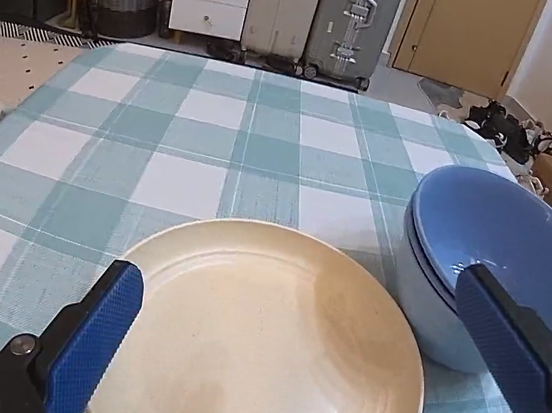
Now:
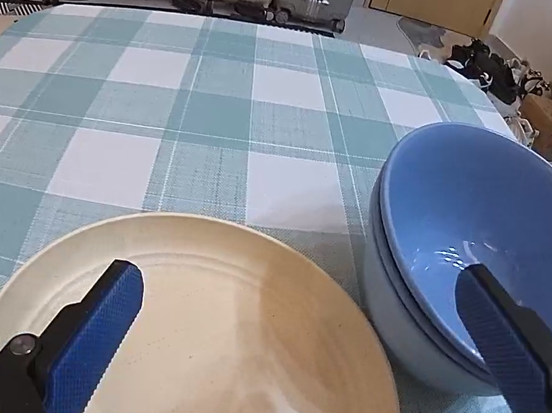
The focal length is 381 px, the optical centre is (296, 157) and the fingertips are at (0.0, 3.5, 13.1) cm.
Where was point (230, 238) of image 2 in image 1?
[290, 242]
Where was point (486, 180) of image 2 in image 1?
[492, 213]
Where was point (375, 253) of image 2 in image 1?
[411, 258]
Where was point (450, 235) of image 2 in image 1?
[459, 254]
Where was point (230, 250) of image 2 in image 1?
[290, 253]
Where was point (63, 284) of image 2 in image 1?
[152, 269]
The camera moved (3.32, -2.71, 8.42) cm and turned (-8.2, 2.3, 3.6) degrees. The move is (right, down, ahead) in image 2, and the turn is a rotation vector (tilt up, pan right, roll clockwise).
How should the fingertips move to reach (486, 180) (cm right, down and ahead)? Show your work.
In image 1: (492, 213)
Lens distortion: too large to triangulate
Estimated depth ≈ 30.6 cm
Right of the camera ≈ 16.7 cm
Down from the camera ≈ 2.0 cm
Offset = (right, down, depth) - fingertips = (16.7, 2.0, 30.6) - (0.0, 3.5, 13.1) = (16.7, -1.5, 17.5) cm
Would closing now pinch that exact spot? no
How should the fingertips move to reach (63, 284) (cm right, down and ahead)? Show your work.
In image 1: (152, 269)
Lens distortion: too large to triangulate
Estimated depth ≈ 21.7 cm
Right of the camera ≈ -16.1 cm
Down from the camera ≈ 8.8 cm
Offset = (right, down, depth) - fingertips = (-16.1, 8.8, 21.7) - (0.0, 3.5, 13.1) = (-16.1, 5.3, 8.6) cm
Would closing now pinch that exact spot? no
